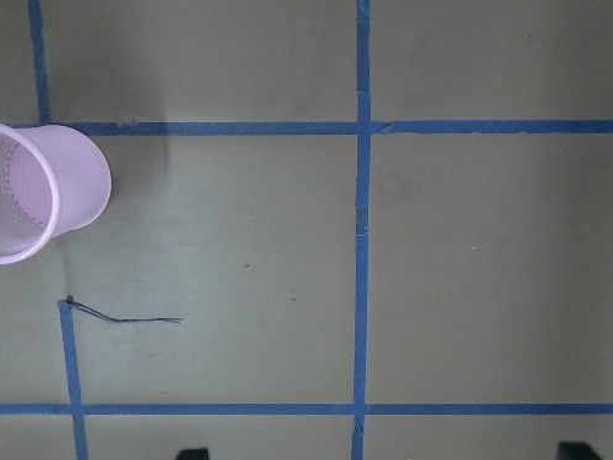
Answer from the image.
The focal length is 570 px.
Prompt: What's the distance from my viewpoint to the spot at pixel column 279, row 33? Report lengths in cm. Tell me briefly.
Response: Roughly 43.4 centimeters.

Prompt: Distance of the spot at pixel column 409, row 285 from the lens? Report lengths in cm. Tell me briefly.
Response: Its depth is about 46.5 centimeters.

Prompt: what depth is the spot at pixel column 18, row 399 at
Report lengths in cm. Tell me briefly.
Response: It's roughly 50.4 centimeters from the lens.

